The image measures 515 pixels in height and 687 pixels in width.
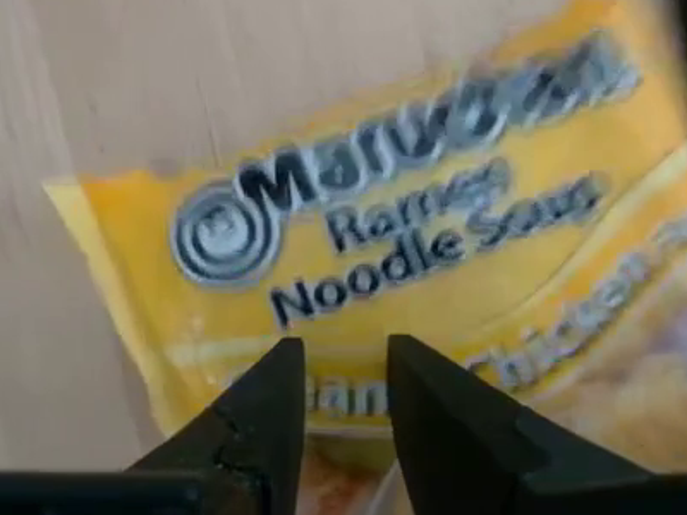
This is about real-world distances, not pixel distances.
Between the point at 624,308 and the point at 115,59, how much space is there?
0.128 meters

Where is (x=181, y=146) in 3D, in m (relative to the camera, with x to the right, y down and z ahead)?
(-0.041, -0.028, 0.136)

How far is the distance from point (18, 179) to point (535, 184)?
12.1cm

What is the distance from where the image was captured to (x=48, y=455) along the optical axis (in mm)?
135

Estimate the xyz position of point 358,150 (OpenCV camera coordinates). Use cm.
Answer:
(0.3, -2.2, 11.5)

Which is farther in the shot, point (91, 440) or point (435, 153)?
point (91, 440)

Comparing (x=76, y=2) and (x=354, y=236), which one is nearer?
(x=354, y=236)

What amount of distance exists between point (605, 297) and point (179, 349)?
3.41 inches

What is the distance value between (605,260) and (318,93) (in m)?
0.076

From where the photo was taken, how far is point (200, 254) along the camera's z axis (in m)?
0.112

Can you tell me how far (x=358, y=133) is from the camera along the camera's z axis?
0.378ft

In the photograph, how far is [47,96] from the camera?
5.20 inches

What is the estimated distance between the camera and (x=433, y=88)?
0.119 metres

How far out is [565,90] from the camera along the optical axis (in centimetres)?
11.7

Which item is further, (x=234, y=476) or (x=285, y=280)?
(x=285, y=280)

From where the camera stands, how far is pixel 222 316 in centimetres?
11.2

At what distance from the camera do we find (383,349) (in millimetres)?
110

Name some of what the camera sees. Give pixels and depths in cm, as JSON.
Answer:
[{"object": "loose yellow Maruchan packet", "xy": [426, 277], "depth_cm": 11.1}]
